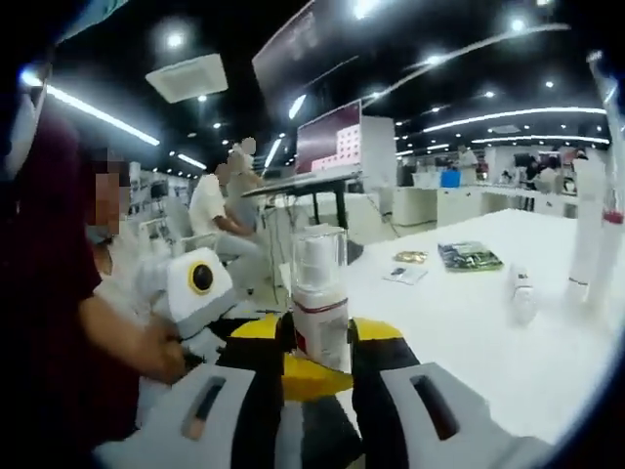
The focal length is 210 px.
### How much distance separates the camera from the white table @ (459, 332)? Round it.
about 0.16m

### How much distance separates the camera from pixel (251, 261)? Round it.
about 1.51m

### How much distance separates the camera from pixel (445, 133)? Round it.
about 4.08m

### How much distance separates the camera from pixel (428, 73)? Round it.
about 2.33m

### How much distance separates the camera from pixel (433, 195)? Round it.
about 3.15m

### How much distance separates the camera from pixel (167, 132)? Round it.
about 3.19m

